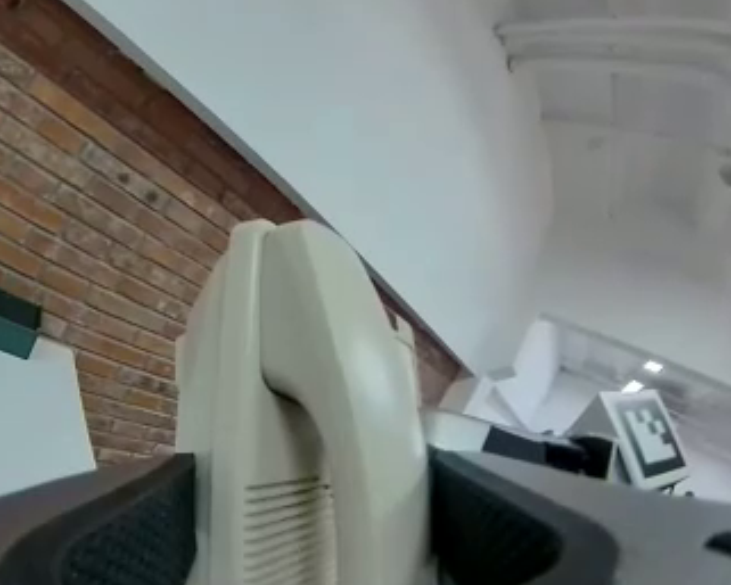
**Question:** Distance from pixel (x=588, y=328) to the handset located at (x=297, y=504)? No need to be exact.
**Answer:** about 125 inches

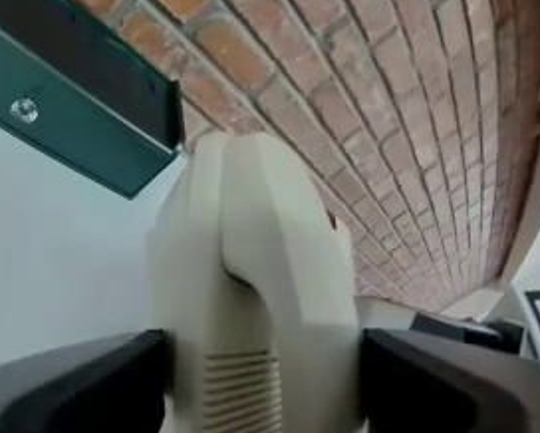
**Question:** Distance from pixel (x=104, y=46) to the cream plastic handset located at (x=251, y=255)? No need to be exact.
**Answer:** about 12 inches

